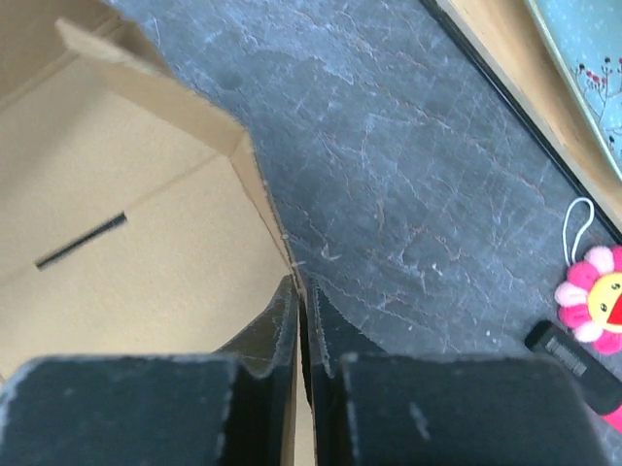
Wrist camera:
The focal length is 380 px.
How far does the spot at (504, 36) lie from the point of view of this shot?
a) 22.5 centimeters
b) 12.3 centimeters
a) 22.5 centimeters
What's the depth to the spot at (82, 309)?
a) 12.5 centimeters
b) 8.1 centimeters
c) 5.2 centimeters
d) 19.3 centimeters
d) 19.3 centimeters
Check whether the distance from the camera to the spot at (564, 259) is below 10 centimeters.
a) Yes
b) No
b) No
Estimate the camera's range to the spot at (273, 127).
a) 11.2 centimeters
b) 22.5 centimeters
b) 22.5 centimeters
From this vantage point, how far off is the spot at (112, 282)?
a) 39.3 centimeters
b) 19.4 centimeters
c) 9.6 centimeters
b) 19.4 centimeters
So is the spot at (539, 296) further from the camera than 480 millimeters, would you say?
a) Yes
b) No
b) No
